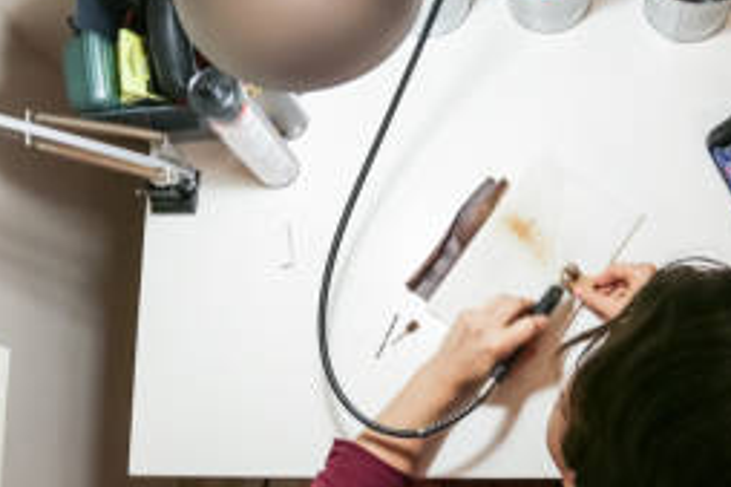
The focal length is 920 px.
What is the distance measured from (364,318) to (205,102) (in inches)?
12.0

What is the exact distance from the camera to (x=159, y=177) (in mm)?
1118

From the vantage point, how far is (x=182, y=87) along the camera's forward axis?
42.8 inches

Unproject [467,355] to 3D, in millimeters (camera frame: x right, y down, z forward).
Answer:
(113, 123, 1010)

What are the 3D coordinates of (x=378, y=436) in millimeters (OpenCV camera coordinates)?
(17, 206, 1006)

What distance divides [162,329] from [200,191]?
17cm

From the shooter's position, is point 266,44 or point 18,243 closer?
point 266,44

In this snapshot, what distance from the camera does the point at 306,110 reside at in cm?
119

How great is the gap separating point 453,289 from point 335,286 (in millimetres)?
142

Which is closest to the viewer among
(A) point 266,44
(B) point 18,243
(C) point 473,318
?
(A) point 266,44

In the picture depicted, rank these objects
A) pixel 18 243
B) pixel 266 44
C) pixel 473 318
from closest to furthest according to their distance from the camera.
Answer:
1. pixel 266 44
2. pixel 473 318
3. pixel 18 243

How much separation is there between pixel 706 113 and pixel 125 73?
67 centimetres

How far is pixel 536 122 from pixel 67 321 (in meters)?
0.81

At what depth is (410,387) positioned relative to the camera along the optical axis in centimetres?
103

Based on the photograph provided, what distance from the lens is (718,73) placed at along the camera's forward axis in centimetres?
107

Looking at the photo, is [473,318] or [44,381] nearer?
[473,318]

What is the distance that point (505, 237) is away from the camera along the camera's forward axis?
43.0 inches

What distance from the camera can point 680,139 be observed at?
1.06 m

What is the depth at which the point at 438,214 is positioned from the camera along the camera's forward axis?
1.12 m

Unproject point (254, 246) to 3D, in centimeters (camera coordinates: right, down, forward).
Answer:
(-13, 0, 118)

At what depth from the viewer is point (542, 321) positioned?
1013 mm

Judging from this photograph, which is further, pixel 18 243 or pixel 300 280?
pixel 18 243

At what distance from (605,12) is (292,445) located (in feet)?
2.12
